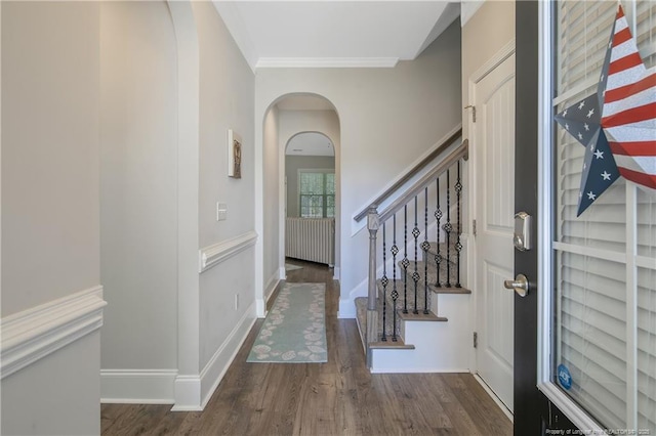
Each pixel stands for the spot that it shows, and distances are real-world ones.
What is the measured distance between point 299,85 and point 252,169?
40.8 inches

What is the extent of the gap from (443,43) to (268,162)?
243cm

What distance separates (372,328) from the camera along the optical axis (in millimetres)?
2195

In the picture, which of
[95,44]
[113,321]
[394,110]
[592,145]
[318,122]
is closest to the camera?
[592,145]

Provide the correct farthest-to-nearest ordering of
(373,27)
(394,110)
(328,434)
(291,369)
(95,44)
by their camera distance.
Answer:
(394,110) → (373,27) → (291,369) → (328,434) → (95,44)

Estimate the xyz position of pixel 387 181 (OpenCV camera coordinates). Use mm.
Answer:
(653, -396, 3246)

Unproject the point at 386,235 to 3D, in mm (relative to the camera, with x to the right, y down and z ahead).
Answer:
(648, 197, 3277)

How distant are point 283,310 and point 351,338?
1.00 m

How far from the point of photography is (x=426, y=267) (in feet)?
8.45

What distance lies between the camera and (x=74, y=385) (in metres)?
0.82

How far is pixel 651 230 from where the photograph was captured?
597mm

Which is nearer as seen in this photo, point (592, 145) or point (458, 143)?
point (592, 145)

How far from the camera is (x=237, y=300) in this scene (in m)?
2.52

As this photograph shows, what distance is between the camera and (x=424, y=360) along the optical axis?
2.15 m

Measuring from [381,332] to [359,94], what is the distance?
2.39 m

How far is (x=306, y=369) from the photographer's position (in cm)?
216

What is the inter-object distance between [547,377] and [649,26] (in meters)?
0.83

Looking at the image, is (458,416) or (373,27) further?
(373,27)

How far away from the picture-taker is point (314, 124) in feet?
15.5

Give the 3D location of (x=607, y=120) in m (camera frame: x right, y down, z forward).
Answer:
(0.59, -0.21, 0.63)

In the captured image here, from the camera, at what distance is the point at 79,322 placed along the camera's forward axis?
0.82 metres

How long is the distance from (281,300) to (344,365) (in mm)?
1716

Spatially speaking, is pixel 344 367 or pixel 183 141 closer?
pixel 183 141
